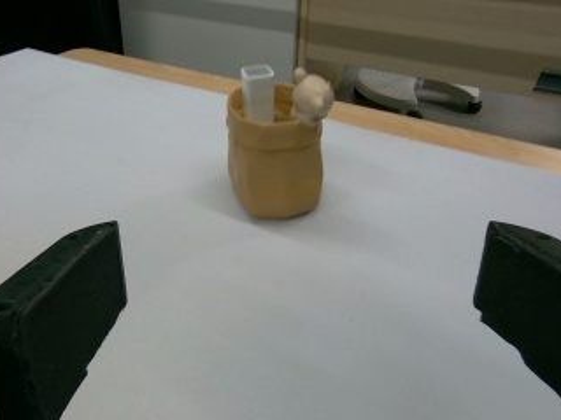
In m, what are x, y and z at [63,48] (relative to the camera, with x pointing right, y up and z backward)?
(-0.824, 0.617, -1.404)

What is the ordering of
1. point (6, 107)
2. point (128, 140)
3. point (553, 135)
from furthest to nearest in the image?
point (553, 135) → point (6, 107) → point (128, 140)

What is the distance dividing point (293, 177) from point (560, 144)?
6.095 feet

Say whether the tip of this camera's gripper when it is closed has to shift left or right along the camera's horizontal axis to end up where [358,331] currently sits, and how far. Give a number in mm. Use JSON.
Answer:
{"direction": "right", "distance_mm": 40}

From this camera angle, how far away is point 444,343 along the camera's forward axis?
212 millimetres

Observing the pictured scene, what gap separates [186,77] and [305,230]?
39.2 cm

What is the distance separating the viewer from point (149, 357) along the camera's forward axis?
0.20m

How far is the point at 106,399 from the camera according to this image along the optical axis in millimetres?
181

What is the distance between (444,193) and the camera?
0.32m

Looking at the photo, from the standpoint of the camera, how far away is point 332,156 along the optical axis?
36.2 cm

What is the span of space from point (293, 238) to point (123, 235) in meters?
0.12

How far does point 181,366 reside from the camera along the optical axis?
19.5 centimetres

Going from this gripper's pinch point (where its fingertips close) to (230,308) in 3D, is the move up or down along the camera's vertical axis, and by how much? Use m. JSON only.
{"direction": "down", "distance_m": 0.052}

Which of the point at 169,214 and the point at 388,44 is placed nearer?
the point at 169,214

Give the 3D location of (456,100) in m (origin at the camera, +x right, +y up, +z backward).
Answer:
(0.873, 0.545, -1.926)

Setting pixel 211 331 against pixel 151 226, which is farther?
pixel 151 226

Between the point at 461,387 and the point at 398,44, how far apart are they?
4.492 ft

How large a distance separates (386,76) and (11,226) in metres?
1.91

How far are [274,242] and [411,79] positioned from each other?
184.9cm

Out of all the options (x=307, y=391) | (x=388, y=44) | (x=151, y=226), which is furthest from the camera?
(x=388, y=44)

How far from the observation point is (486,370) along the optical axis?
0.20 metres

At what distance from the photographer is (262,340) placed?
20.9 cm

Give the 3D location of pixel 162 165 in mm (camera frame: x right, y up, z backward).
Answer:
(-108, 41, -343)

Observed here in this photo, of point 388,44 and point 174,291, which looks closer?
point 174,291

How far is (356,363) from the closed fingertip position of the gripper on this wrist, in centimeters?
12.1

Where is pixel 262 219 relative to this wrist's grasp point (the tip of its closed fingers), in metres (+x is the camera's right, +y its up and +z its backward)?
(-0.018, -0.001, -0.175)

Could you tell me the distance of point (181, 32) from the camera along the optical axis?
5.348 feet
